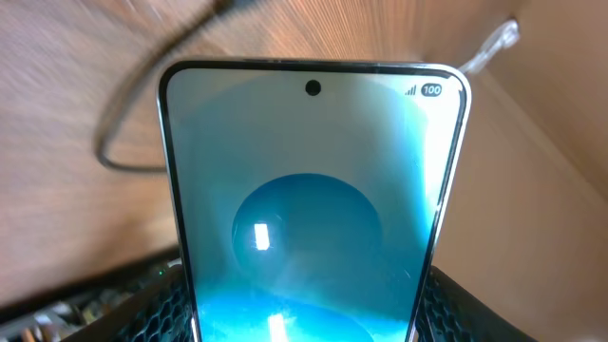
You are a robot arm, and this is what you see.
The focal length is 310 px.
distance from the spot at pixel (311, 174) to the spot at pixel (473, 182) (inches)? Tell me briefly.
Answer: Around 34.0 inches, point to point.
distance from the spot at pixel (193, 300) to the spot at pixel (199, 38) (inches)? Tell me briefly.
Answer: Around 5.1 inches, point to point.
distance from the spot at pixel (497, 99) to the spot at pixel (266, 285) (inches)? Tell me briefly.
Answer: Around 35.4 inches, point to point.
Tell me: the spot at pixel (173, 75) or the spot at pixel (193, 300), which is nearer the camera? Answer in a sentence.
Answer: Pretty sure it's the spot at pixel (173, 75).
